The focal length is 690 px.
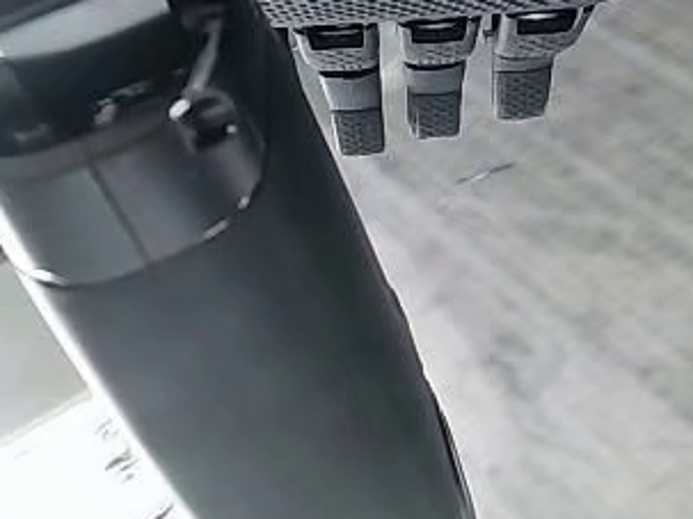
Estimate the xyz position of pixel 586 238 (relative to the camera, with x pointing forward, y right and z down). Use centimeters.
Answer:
(78.7, 27.5, -2.5)

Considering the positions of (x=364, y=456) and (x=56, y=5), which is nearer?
(x=56, y=5)

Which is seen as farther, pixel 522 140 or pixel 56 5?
pixel 522 140

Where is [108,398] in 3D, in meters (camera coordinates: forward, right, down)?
(0.078, -0.026, 0.015)

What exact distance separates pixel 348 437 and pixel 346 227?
28mm

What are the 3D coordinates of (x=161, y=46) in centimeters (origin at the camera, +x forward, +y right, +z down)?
(6.5, -1.8, -2.1)

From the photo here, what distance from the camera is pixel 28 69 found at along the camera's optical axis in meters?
0.06

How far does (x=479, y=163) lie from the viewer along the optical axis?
86.8 centimetres

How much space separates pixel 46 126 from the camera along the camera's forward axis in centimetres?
6.5

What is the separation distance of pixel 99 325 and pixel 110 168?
18mm

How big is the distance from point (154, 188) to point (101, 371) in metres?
0.02

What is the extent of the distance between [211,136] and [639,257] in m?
0.76

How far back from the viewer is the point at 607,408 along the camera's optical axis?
2.945ft

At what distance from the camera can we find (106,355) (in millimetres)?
74

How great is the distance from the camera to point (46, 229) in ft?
0.21

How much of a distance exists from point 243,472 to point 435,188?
35.18 inches

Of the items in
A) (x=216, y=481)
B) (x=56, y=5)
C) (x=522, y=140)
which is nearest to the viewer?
(x=56, y=5)

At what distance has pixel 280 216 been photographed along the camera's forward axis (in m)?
0.07

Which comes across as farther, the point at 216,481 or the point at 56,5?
the point at 216,481

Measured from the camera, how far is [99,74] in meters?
0.07

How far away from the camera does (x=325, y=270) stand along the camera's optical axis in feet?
0.26

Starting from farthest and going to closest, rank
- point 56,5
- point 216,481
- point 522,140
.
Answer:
point 522,140 > point 216,481 > point 56,5
